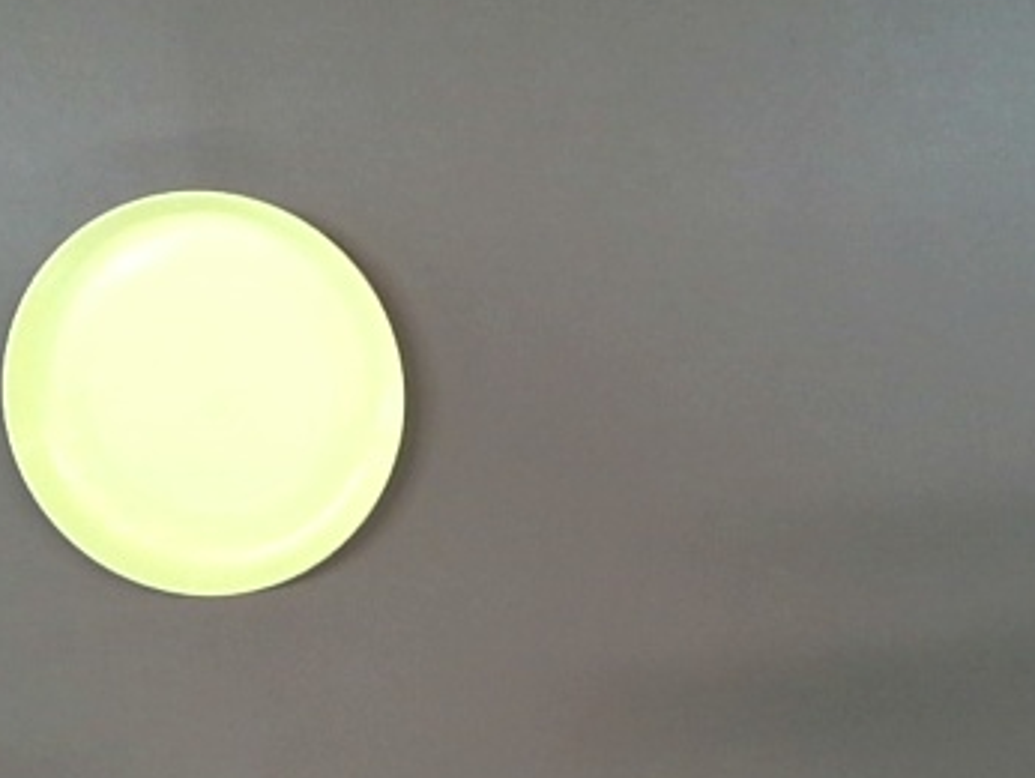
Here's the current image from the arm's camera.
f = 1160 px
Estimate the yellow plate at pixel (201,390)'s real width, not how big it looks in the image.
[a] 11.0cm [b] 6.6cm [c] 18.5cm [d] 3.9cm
c
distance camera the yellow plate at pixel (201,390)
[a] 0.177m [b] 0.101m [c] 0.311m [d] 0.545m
d
